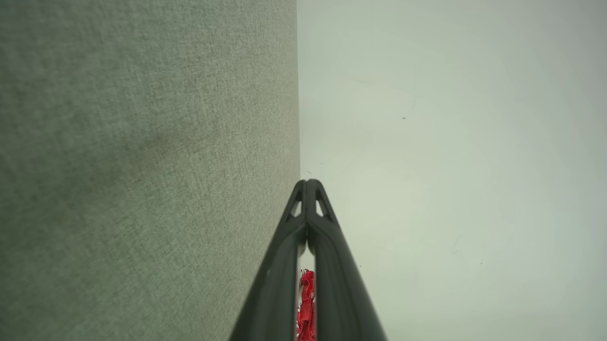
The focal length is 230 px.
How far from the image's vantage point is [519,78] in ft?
1.147
